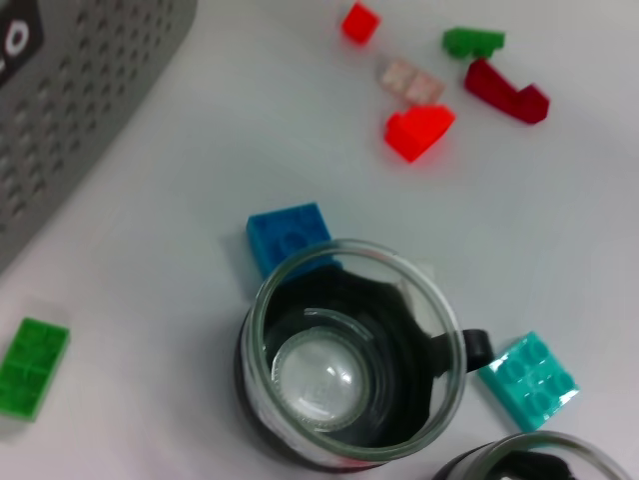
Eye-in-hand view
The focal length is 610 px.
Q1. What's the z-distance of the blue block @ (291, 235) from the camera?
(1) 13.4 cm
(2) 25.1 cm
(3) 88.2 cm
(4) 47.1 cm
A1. 2

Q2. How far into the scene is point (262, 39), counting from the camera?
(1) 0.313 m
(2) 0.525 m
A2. 1

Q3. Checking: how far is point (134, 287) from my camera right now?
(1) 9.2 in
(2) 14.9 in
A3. 1

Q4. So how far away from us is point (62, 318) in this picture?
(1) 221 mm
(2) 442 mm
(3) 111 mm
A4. 1

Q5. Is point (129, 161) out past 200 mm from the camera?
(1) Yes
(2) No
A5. 1

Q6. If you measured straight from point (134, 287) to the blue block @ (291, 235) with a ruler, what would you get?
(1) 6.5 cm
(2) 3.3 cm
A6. 1

